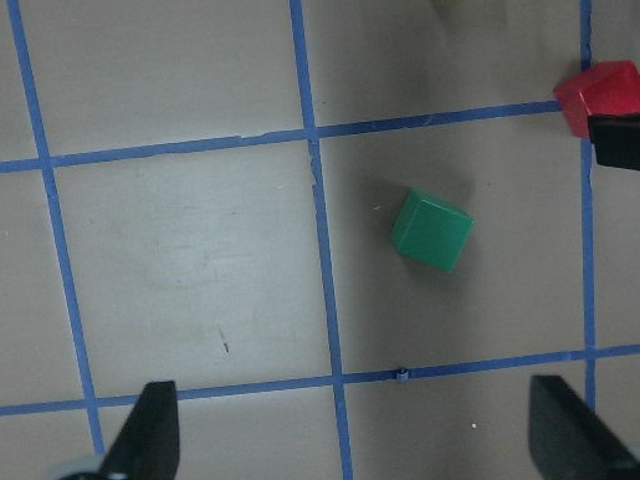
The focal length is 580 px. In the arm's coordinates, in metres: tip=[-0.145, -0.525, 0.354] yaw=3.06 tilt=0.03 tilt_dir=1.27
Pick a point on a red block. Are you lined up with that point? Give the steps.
Red block: pixel (612, 88)
Where the gripper would land: (323, 192)
Offset right in the image ≈ 0.225 m
Offset up in the image ≈ 0.086 m
Image right, in the arm's axes = (cos(yaw), sin(yaw)) = (cos(3.06), sin(3.06)) = (-0.997, 0.082)
Image up, in the arm's axes = (-sin(yaw), cos(yaw)) = (-0.082, -0.997)
Move = offset right × image right + offset up × image up = 0.225 × (-0.997, 0.082) + 0.086 × (-0.082, -0.997) = (-0.231, -0.067) m
Target = tip + move = (-0.145, -0.525) + (-0.231, -0.067) = (-0.376, -0.592) m
Distance to move = √((-0.231)² + (-0.067)²) = 0.241 m
Lined up (within 0.02 m)? 0.241 ≥ 0.02, so no
